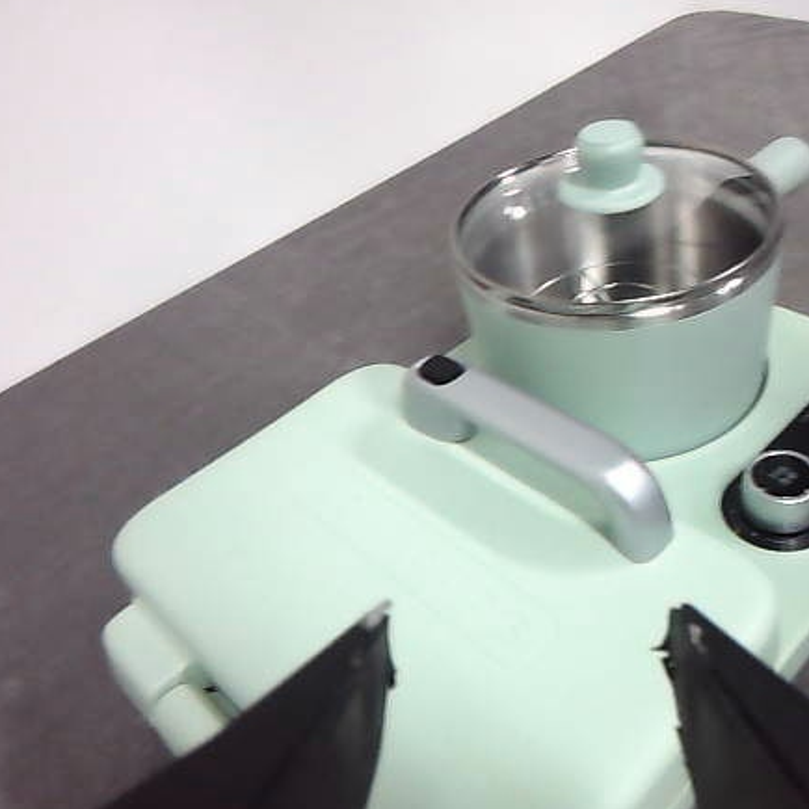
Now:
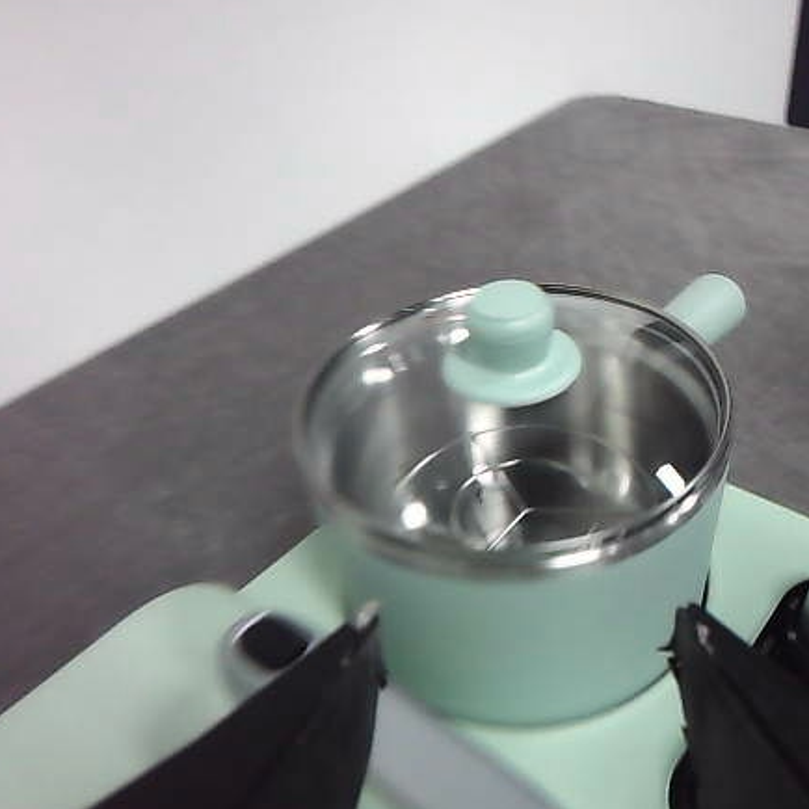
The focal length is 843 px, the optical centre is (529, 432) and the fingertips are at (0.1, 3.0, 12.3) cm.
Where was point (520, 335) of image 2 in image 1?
[616, 157]
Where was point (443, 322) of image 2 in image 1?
[561, 171]
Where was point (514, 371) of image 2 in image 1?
[610, 187]
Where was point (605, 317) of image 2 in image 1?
[688, 164]
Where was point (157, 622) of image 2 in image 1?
[354, 383]
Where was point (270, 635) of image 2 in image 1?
[440, 364]
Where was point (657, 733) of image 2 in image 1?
[718, 466]
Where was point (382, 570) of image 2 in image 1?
[518, 328]
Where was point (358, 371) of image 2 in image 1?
[501, 205]
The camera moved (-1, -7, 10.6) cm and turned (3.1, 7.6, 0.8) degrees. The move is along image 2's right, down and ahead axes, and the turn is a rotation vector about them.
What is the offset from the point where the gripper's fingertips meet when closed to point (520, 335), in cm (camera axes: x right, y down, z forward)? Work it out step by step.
Same point in image 1: (616, 157)
Lens distortion: small
With the camera's turn undone = (616, 157) rotated by (-3.1, -7.6, -0.8) degrees = (500, 207)
Disparity in y = 207 - 335 = -128 px
Pixels from centre = 207 - 432 = -225 px
Depth = (focal length * move down - pixels from centre * move ahead) / disparity = (843 * (-7) - (-225) * 10.6) / (-128) = (-5901 - (-2385)) / (-128) = -3516 / (-128) = 27.5 cm
Right of the camera = (x - centre x) * depth / focal length = (520 - 529) * 27.5 / 843 = -0.3 cm
Down from the camera = (y - centre y) * depth / focal length = (335 - 432) * 27.5 / 843 = -3.2 cm
Offset = (right, down, depth) - fingertips = (-0.3, -3.2, 27.5) - (0.1, 3.0, 12.3) = (-0.4, -6.2, 15.2) cm
Is that point where the fingertips would close? no
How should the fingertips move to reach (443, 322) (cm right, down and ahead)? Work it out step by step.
Same point in image 1: (561, 171)
Lens distortion: small
With the camera's turn undone = (561, 171) rotated by (-3.1, -7.6, -0.8) degrees = (446, 220)
Disparity in y = 220 - 322 = -102 px
Pixels from centre = 220 - 432 = -212 px
Depth = (focal length * move down - pixels from centre * move ahead) / disparity = (843 * (-7) - (-212) * 10.6) / (-102) = (-5901 - (-2247.2)) / (-102) = -3653.8 / (-102) = 35.8 cm
Right of the camera = (x - centre x) * depth / focal length = (443 - 529) * 35.8 / 843 = -3.7 cm
Down from the camera = (y - centre y) * depth / focal length = (322 - 432) * 35.8 / 843 = -4.7 cm
Offset = (right, down, depth) - fingertips = (-3.7, -4.7, 35.8) - (0.1, 3.0, 12.3) = (-3.8, -7.7, 23.5) cm
Is that point where the fingertips would close? no
